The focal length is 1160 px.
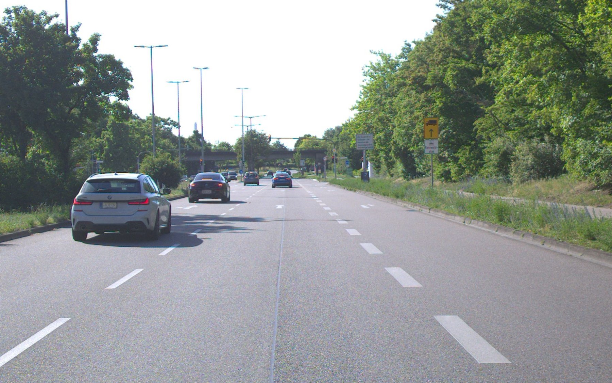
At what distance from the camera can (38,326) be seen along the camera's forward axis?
1159 centimetres

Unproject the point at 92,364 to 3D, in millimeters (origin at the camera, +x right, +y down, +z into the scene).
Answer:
(-1691, 1362, 9266)

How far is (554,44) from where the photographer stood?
119ft

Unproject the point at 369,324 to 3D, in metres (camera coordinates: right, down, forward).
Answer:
(0.64, 1.33, 11.72)

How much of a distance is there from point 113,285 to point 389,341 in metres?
6.14

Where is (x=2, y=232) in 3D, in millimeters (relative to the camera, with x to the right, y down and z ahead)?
(-6323, 833, 24253)

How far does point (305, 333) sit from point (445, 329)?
1382 mm

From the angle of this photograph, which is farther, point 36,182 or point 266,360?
point 36,182

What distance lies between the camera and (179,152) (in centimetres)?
7400

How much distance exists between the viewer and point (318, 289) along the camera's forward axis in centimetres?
1511

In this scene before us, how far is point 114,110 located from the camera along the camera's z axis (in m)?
42.3

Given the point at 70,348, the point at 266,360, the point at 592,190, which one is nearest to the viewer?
the point at 266,360

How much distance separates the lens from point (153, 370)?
8923mm

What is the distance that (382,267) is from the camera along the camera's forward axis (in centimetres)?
1840

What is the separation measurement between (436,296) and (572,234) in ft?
28.8

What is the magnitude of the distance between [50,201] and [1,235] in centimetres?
1190

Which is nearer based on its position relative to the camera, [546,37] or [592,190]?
[546,37]

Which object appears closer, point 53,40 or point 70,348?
point 70,348

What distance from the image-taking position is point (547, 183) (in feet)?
156

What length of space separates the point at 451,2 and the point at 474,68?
24.0 feet

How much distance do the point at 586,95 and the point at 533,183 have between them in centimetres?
838

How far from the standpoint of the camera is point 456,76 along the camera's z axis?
65.2 metres

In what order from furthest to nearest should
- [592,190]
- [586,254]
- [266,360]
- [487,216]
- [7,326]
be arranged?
[592,190], [487,216], [586,254], [7,326], [266,360]
